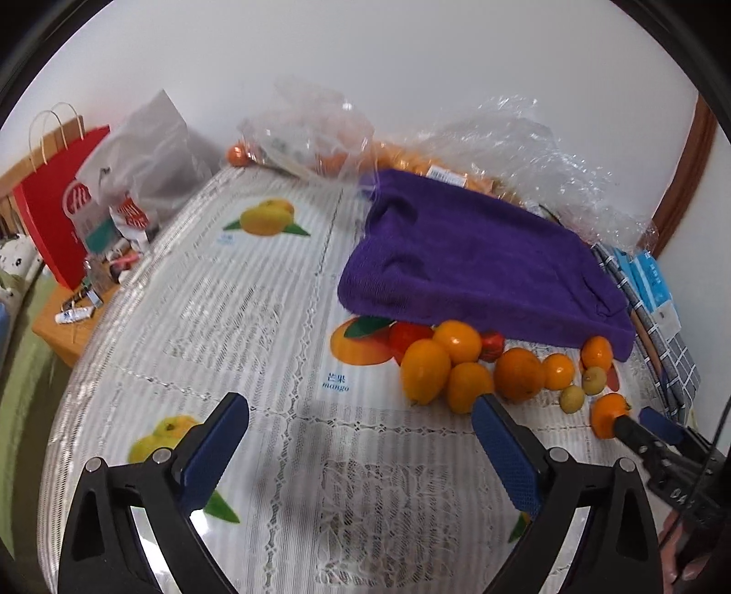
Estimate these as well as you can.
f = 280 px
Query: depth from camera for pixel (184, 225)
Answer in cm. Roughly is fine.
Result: 24 cm
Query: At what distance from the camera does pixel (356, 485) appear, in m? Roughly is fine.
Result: 0.14 m
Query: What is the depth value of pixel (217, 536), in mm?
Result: 99 mm
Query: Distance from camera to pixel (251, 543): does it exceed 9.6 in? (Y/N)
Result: N
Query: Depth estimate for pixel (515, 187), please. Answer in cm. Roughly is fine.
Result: 38 cm
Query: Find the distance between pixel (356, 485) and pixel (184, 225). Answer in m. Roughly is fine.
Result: 0.28 m
